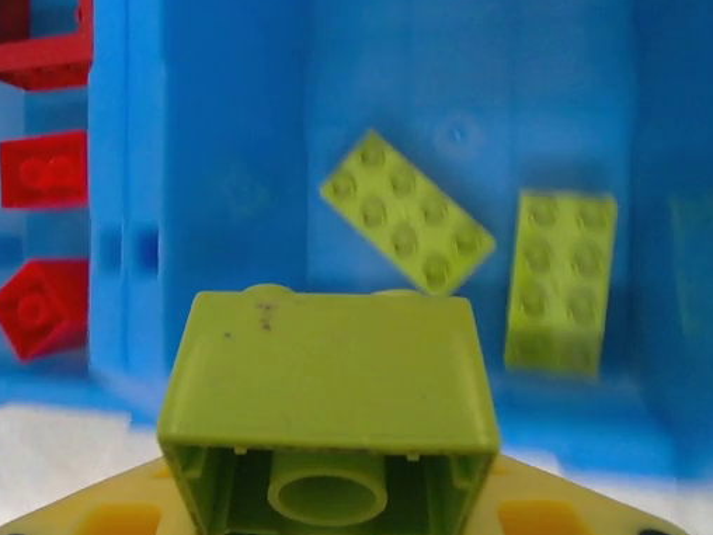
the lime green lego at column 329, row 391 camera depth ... 5.8 cm
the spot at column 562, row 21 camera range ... 21.5 cm
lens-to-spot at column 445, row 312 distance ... 6.9 cm
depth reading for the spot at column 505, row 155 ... 22.1 cm
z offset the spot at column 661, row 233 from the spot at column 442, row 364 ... 11.7 cm
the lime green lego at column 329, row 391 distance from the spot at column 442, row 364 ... 1.3 cm
